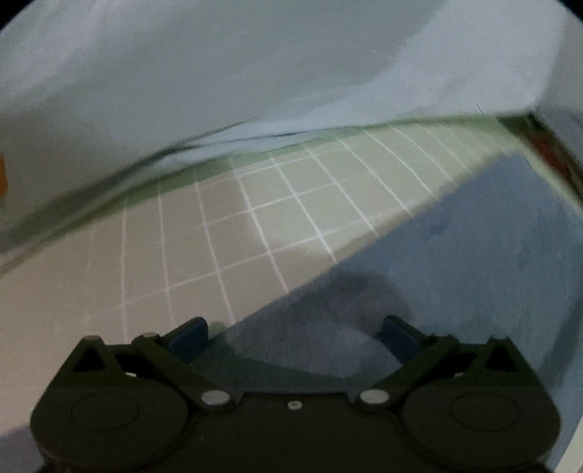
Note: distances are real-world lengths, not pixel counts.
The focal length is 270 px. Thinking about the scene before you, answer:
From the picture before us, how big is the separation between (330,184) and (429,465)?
0.21 m

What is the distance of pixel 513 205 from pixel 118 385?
30.9cm

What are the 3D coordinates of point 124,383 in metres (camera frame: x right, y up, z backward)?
(-0.045, -0.034, -0.054)

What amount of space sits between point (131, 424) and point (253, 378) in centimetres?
9.4

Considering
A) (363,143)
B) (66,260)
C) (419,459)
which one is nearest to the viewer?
(419,459)

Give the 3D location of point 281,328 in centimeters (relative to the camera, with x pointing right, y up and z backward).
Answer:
(-0.9, -4.2, -14.5)

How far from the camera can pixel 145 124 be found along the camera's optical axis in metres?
0.16

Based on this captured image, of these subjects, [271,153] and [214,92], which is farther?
[271,153]

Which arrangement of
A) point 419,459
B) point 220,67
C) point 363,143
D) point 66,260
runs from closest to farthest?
point 419,459, point 220,67, point 66,260, point 363,143

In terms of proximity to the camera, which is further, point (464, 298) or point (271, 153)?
point (271, 153)

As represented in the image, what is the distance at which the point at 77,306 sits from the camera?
0.506 ft

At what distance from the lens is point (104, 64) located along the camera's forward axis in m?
0.10

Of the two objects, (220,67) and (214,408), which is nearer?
(214,408)

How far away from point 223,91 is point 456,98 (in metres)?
0.27

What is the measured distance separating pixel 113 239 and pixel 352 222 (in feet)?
0.64

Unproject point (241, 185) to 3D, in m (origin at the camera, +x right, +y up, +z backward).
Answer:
(-0.047, 0.056, -0.220)

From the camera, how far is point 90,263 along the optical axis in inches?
7.00

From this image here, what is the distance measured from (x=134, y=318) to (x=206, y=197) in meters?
0.11

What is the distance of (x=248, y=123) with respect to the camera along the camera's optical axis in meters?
0.21

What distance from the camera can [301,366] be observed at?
133mm

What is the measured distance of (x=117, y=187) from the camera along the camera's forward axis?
0.19m

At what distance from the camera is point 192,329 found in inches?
4.31

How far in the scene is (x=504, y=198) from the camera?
0.20 m
